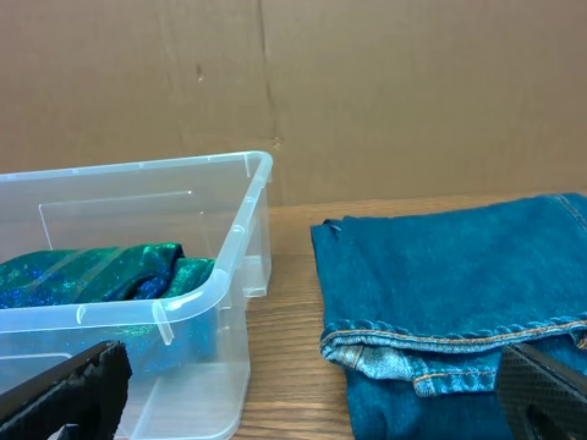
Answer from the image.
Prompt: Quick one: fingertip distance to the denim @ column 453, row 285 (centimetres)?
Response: 27.0 cm

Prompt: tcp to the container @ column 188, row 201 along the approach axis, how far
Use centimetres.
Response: 35.7 cm

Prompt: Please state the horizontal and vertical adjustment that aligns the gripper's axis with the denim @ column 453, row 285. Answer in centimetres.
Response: right by 11.8 cm, then down by 12.0 cm

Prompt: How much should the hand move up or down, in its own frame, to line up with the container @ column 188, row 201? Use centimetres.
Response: down by 10.3 cm

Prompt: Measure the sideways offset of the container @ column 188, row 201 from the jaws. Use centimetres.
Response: left by 14.6 cm

